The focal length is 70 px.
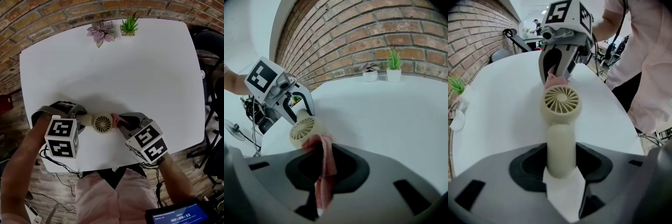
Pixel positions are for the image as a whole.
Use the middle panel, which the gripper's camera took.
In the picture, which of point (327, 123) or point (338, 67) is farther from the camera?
point (338, 67)

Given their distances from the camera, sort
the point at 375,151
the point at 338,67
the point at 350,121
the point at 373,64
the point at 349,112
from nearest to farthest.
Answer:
the point at 375,151 → the point at 350,121 → the point at 349,112 → the point at 373,64 → the point at 338,67

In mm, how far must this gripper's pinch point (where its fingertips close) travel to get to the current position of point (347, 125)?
60

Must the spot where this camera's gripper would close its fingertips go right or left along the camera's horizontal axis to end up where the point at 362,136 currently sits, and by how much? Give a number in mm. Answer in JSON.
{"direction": "right", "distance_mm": 67}

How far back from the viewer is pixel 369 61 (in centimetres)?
26.6

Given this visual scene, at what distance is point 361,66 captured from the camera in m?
0.303

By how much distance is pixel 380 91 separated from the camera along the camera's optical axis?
0.187m

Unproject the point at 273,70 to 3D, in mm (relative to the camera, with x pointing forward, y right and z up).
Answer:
(86, -126, 87)

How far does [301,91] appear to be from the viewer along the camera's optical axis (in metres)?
0.156

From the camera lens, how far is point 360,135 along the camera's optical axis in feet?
0.378

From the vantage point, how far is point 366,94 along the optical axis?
20.0 centimetres

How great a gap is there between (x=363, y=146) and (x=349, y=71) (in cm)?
40.1

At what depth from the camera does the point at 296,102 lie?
3.877ft

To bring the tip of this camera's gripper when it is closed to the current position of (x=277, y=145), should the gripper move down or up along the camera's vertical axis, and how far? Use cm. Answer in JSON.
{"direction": "down", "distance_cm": 6.5}

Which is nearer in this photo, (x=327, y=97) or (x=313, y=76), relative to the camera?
(x=327, y=97)

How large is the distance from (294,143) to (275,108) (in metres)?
0.112

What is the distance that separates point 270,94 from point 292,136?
11.7 centimetres

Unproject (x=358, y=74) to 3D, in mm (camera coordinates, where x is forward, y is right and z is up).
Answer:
(349, 135, 213)

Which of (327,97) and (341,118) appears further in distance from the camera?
(327,97)

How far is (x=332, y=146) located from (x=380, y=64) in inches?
15.12

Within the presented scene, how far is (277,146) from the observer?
158mm

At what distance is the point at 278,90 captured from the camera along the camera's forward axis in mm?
118

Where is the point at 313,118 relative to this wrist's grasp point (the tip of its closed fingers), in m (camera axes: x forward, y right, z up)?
(0.021, -0.025, 0.038)

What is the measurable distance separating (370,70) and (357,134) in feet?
0.753

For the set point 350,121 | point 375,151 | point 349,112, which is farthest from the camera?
point 349,112

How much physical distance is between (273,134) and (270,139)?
31mm

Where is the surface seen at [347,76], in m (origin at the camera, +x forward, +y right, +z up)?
(0.392, 0.075, 0.227)
